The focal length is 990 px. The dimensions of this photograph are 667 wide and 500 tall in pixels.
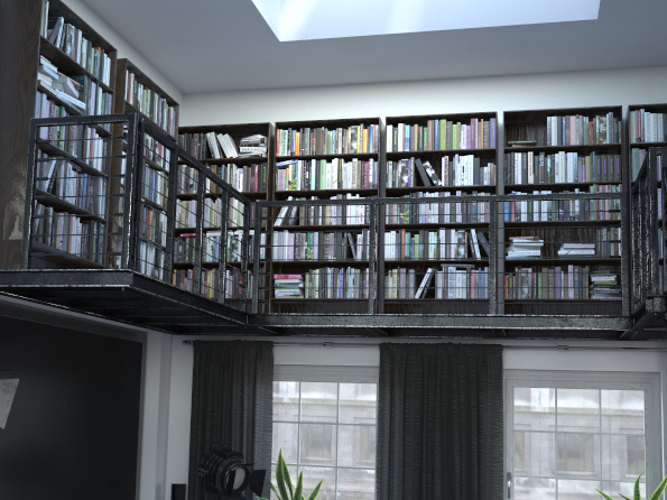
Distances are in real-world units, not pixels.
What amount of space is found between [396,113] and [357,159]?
586 millimetres

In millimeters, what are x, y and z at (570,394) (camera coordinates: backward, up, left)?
(-7710, -1100, -1795)

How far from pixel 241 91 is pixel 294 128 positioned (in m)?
0.64

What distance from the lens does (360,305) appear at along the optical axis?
798cm

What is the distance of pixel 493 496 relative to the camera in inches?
293

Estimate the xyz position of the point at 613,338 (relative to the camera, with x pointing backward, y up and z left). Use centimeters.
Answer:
(-753, -65, -207)

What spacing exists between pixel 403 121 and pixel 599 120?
58.2 inches

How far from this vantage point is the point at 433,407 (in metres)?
7.66

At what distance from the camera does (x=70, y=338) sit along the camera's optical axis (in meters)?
6.65

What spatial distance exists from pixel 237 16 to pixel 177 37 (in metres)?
0.62

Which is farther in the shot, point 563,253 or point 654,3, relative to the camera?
point 563,253

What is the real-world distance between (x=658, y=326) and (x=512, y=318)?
919 mm

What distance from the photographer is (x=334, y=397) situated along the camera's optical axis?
26.4 feet

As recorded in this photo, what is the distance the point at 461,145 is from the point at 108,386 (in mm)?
3255

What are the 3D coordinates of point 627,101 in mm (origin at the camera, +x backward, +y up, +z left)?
(-7850, 1136, -2241)

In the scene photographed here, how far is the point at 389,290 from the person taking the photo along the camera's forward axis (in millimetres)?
7693

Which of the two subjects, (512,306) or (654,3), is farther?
(512,306)

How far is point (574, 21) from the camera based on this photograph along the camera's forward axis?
6983mm

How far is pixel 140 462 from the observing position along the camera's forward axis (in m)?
7.83

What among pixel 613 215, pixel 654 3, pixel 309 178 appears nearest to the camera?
pixel 654 3

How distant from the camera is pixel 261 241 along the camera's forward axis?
7.95 metres

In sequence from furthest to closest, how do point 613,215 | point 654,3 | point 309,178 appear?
1. point 309,178
2. point 613,215
3. point 654,3
